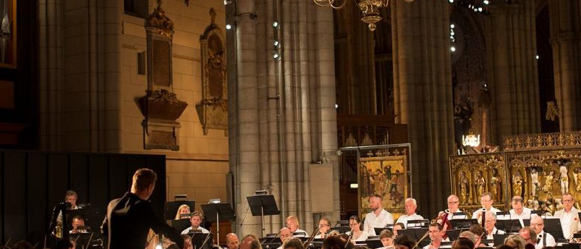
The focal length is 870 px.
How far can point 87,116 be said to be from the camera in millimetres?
16745

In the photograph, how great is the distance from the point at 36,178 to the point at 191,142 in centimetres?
443

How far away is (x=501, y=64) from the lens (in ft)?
84.3

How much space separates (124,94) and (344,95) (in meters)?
13.9

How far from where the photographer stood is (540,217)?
11.4 m

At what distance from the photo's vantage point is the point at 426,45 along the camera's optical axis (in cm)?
2070

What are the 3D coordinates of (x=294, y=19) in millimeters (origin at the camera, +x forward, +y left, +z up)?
(15724, -61, 1873)

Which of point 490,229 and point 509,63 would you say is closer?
point 490,229

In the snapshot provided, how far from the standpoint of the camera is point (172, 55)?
18653 millimetres

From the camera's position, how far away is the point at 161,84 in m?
18.3

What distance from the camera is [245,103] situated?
15.5m

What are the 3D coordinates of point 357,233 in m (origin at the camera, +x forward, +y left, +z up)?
(12.52, -0.96, -1.57)

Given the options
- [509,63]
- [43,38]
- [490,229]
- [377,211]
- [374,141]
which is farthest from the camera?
[509,63]

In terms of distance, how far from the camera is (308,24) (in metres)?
15.8

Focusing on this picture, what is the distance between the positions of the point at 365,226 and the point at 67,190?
221 inches

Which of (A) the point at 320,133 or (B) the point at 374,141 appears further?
(B) the point at 374,141

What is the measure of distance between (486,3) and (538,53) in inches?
774

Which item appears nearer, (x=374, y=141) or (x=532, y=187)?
(x=532, y=187)

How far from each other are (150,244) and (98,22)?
6.75 meters

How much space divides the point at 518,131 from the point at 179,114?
36.4 feet

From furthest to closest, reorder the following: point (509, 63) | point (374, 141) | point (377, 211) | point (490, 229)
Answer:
point (509, 63) > point (374, 141) > point (377, 211) > point (490, 229)

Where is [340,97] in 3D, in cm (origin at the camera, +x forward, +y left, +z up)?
(3039, -173, 94)
